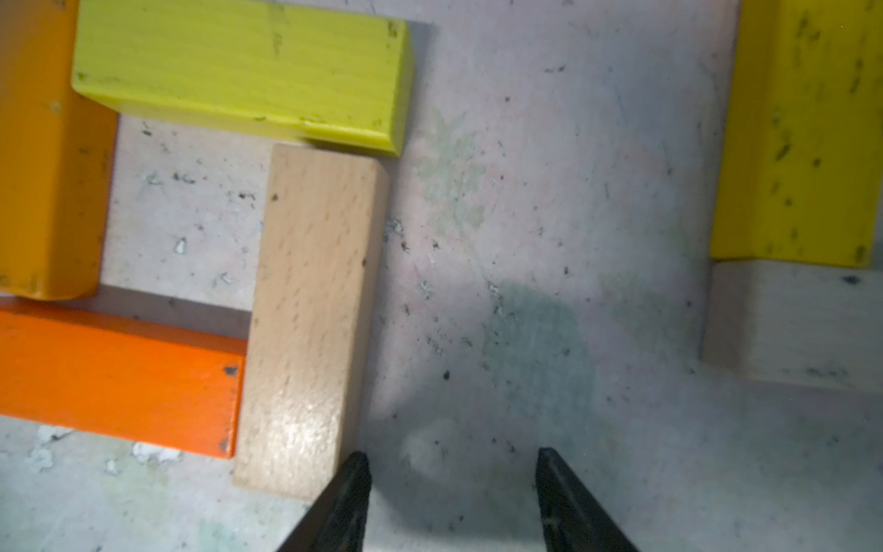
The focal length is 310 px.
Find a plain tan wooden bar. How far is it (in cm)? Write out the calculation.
Pixel: (326, 190)
Endpoints: (287, 495), (333, 152)
Span in pixels = sqrt((333 - 287)^2 + (495 - 152)^2) = 346 px
Real span: about 9.0 cm
Depth = focal length * real span / span in pixels = 310 * 9.0 / 346 = 8.1 cm
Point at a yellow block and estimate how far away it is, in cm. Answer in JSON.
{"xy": [801, 169], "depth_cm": 7.8}
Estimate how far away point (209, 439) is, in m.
0.09
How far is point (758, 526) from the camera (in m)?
0.09
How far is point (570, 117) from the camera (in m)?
0.09
